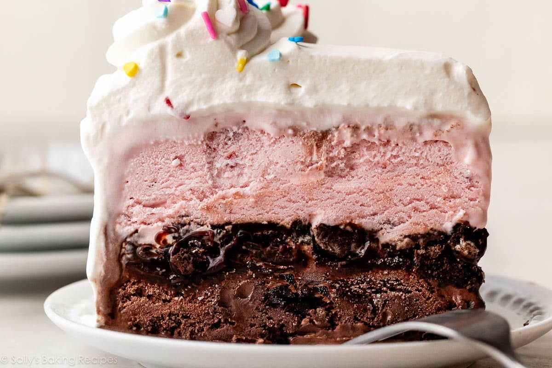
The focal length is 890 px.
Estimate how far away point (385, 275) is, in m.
0.248
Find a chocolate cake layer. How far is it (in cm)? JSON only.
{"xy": [291, 280], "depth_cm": 24.9}
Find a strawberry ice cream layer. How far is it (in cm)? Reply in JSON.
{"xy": [304, 180], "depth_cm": 24.7}
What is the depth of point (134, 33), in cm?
24.6
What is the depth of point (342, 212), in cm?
24.7
